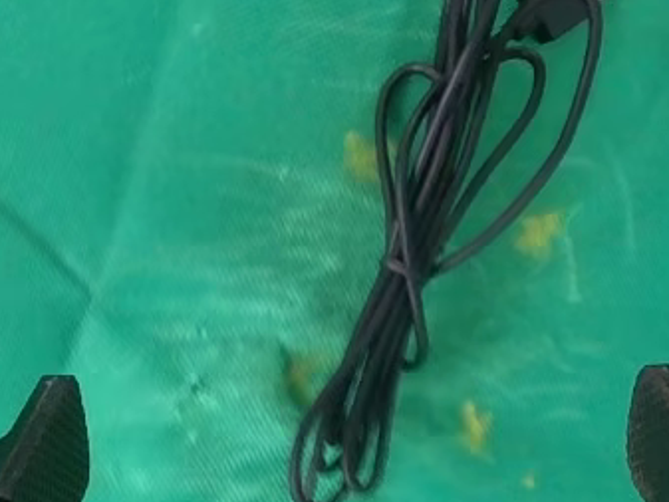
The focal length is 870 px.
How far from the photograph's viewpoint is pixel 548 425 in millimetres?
258

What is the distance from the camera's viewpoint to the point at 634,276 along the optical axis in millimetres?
260

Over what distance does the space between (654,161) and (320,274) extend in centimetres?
10.4

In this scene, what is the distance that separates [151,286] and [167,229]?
1.5cm

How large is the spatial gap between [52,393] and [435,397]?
0.444ft

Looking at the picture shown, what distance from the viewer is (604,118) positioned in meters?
0.252

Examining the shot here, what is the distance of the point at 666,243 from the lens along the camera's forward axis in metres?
0.262

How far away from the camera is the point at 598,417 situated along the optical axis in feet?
0.860

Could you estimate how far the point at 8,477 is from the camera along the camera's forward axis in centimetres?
11.1

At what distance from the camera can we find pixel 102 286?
21.7 cm

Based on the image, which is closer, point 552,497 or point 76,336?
point 76,336

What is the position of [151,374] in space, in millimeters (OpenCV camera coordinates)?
(-48, 32, 222)

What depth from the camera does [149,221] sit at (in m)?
0.219

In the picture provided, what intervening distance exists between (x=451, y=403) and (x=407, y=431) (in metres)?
0.015

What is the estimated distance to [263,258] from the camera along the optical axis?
22.8 cm

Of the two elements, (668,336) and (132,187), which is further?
(668,336)

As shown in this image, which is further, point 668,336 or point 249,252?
point 668,336

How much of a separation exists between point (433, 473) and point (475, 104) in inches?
4.10

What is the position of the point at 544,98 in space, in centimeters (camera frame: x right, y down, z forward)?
(5.7, -4.1, 24.5)

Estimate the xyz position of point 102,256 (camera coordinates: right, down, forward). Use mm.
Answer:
(-58, 2, 216)

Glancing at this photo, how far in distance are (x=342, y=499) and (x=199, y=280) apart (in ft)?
0.242
